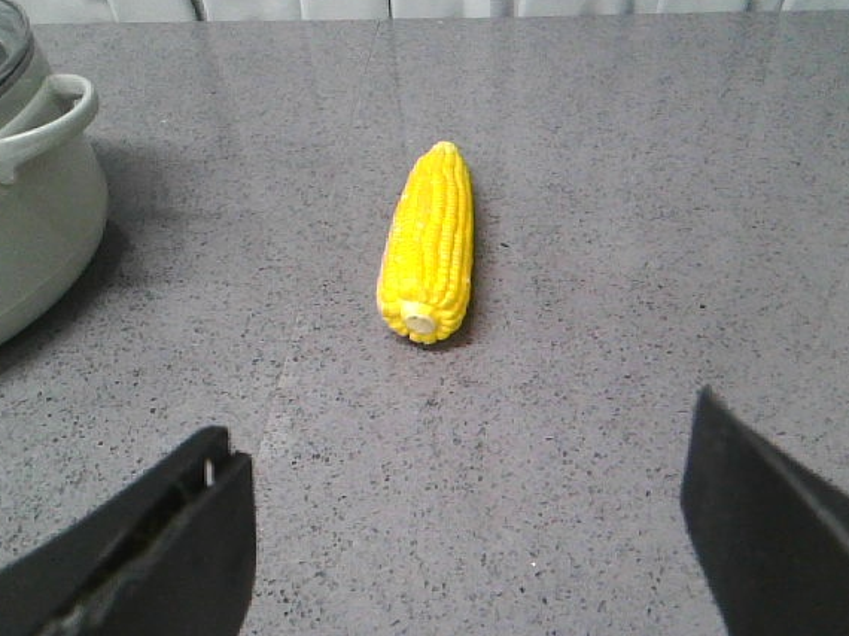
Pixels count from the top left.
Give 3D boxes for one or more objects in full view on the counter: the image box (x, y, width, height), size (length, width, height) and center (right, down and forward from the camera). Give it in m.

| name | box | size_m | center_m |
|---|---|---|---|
| yellow corn cob | [377, 141, 97, 203] | [0.163, 0.048, 0.047] | [0.008, -0.050, 0.448] |

